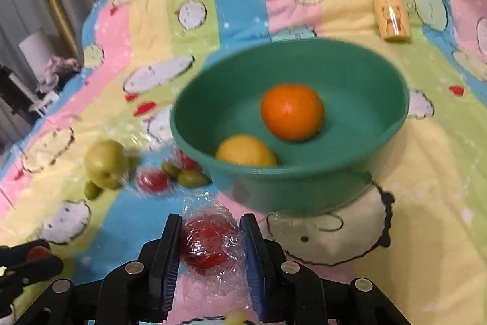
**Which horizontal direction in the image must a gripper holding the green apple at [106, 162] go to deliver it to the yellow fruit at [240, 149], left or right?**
right

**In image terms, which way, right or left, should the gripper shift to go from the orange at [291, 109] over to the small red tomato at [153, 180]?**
left

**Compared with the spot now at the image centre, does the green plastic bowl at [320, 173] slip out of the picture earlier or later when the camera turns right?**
later

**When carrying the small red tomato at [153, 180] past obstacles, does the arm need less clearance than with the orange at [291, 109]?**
yes

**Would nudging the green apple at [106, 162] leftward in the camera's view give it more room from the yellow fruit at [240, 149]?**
yes

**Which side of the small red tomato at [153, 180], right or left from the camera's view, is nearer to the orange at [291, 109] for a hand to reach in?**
right

